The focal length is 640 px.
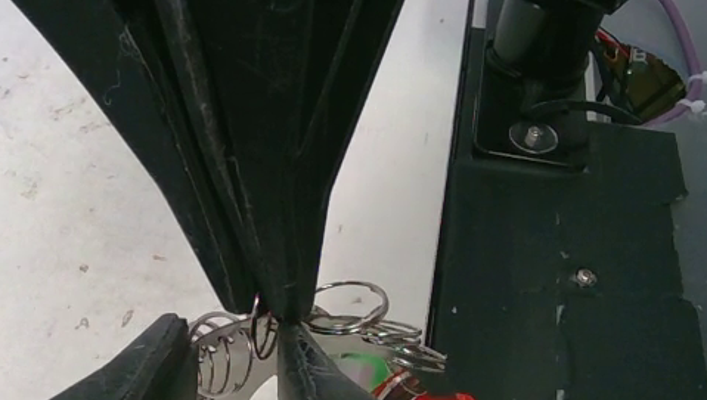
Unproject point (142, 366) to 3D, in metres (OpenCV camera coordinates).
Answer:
(-0.035, 0.028, 0.101)

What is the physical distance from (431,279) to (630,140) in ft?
0.587

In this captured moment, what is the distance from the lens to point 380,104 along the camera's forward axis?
45.7cm

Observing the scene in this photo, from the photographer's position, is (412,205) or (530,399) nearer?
(530,399)

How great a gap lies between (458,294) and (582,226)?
92 millimetres

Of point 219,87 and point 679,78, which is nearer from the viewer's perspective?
point 219,87

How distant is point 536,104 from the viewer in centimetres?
45.5

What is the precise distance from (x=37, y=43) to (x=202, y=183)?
44.5cm

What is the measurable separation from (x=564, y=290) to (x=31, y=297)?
29.4cm

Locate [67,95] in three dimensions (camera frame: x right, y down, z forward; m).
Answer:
(-0.206, -0.076, 0.441)

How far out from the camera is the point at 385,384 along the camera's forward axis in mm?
164

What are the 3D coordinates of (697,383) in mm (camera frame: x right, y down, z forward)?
(168, 91, 336)

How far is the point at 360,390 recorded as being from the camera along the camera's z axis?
0.095 metres

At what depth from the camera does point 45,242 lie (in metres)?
0.355

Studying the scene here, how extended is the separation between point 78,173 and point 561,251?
11.69 inches

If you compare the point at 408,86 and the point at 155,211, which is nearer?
the point at 155,211

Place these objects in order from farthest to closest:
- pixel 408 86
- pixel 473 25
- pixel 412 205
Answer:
pixel 473 25, pixel 408 86, pixel 412 205

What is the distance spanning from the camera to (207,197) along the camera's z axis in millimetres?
112

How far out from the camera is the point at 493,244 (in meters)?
0.384

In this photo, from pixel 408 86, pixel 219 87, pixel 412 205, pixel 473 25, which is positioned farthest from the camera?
pixel 473 25

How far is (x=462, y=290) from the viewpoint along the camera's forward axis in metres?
0.361

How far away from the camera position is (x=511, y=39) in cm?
45.1

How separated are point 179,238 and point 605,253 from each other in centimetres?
24.5
